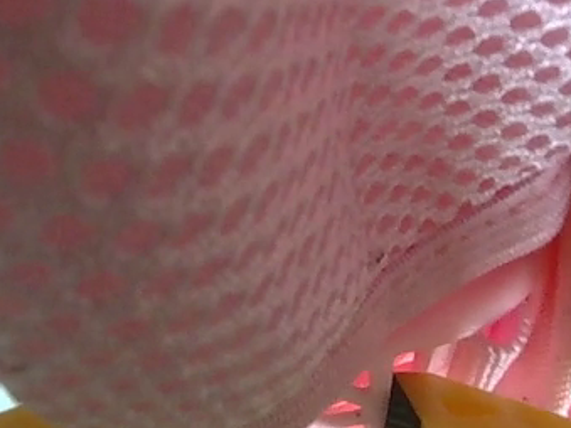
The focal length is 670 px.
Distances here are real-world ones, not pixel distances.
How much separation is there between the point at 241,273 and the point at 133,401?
0.016m

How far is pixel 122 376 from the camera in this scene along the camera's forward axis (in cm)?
6.2

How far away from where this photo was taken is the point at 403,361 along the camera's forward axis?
0.093 metres

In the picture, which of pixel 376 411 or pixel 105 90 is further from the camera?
pixel 376 411

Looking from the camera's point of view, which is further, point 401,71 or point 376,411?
point 376,411

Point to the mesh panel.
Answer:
(233,88)

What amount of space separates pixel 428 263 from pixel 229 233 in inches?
1.22

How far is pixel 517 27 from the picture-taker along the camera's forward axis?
6.7cm

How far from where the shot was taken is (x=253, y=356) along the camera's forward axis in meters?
0.067

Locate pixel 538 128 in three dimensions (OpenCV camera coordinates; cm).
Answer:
(2.8, -0.9, 7.4)

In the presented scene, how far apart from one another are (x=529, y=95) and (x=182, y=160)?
0.132 feet

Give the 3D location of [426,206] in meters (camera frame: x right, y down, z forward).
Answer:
(0.016, -0.001, 0.077)

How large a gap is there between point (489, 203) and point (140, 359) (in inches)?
1.70

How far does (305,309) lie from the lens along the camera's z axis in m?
0.069

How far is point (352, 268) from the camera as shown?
0.074m

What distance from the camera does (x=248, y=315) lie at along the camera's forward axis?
2.53 inches

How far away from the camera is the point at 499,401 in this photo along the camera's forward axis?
82 mm

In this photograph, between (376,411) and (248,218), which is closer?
(248,218)
